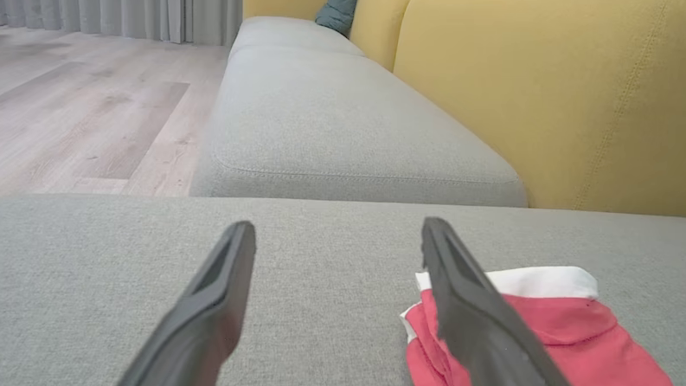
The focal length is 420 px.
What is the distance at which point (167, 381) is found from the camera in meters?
0.062

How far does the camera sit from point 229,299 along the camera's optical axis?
81 mm

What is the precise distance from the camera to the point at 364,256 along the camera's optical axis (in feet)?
1.223

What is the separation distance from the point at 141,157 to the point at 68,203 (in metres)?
1.050

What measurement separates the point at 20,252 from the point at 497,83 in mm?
888

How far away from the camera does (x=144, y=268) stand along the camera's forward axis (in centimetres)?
32.6

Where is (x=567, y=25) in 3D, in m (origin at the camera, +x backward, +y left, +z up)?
(-0.736, -0.390, 0.292)

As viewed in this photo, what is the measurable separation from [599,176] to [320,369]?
615 mm

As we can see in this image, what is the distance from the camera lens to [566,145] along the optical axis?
2.344 feet

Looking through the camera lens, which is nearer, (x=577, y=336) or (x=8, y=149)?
(x=577, y=336)

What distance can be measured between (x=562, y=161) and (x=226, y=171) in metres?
0.556

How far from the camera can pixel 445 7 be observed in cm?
123.0

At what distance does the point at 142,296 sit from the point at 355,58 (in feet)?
4.409

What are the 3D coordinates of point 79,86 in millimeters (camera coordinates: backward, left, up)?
(-2001, 1276, 518)

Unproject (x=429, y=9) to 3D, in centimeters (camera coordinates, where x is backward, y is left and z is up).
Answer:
(-134.5, -27.4, 58.2)

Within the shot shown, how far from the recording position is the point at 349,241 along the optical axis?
0.398 meters

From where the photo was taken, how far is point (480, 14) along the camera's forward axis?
1.025 meters

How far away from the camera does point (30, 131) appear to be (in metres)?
1.456

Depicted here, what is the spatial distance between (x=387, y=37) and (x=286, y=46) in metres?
0.440

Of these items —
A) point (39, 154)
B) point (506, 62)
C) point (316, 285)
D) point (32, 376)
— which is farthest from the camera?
point (39, 154)

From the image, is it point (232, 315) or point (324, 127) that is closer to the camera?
point (232, 315)

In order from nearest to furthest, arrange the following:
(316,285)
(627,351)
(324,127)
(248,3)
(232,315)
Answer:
1. (232,315)
2. (627,351)
3. (316,285)
4. (324,127)
5. (248,3)

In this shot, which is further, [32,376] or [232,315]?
[32,376]
